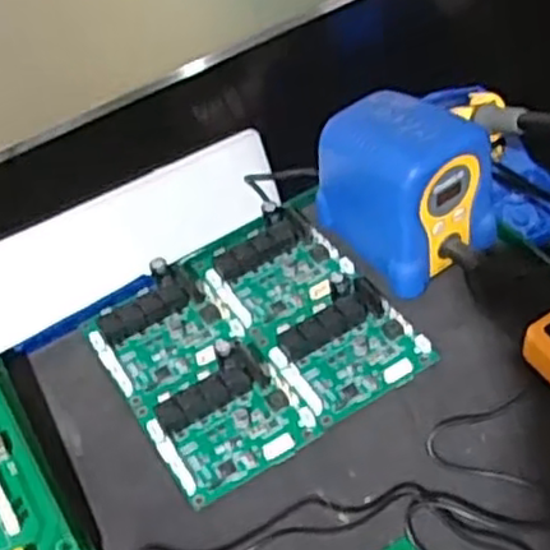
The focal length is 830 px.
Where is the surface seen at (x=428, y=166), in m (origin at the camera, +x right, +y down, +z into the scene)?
(0.096, -0.067, 0.519)

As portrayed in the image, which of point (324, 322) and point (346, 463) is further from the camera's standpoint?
point (324, 322)

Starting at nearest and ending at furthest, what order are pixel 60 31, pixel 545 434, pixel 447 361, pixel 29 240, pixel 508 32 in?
pixel 545 434, pixel 447 361, pixel 29 240, pixel 60 31, pixel 508 32

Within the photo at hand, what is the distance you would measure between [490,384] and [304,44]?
2.495 feet

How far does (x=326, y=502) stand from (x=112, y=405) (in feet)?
0.53

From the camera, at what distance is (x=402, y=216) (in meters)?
0.54

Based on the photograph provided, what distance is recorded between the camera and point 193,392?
0.54 metres

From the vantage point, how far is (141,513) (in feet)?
1.65

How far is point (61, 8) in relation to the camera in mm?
1106

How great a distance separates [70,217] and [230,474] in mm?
486

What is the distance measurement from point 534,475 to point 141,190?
22.98 inches

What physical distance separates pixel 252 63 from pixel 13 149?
421 mm

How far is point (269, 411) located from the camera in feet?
1.75

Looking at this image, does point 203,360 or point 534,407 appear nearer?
point 534,407

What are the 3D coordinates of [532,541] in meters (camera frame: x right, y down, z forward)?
(0.146, 0.151, 0.451)

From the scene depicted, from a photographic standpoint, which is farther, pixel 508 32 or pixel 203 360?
pixel 508 32

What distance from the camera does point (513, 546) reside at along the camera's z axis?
1.479 ft

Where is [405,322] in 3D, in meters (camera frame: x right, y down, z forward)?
(0.090, 0.033, 0.565)

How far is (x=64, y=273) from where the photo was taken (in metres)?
0.88

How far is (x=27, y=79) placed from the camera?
109.6cm

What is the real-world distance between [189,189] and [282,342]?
39.5 cm

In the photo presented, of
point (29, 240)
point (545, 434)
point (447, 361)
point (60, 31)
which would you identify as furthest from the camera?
point (60, 31)

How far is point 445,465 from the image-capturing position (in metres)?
0.49
